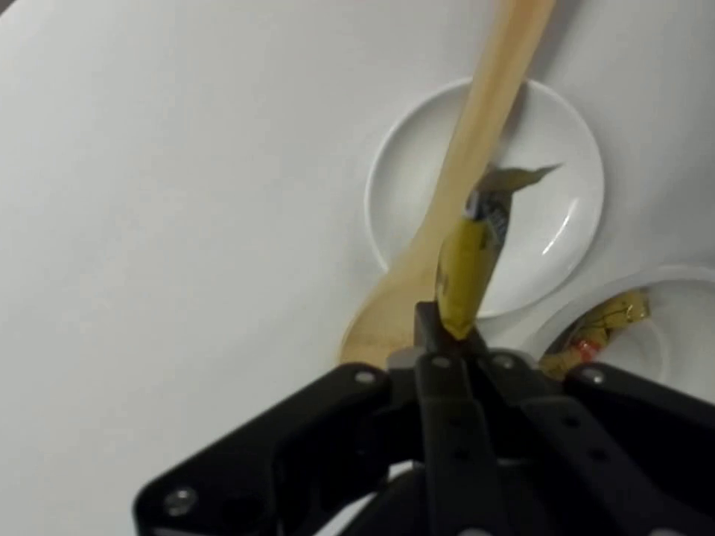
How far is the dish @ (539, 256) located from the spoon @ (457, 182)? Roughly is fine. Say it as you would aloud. Six centimetres.
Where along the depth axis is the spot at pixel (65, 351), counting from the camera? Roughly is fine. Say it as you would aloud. Thirty centimetres.
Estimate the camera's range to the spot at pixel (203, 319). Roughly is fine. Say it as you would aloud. Thirty centimetres.
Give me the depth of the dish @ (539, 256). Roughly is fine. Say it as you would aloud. Twenty-nine centimetres.
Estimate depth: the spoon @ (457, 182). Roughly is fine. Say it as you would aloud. Twenty-seven centimetres.
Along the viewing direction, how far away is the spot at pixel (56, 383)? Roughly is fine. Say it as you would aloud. Thirty centimetres.
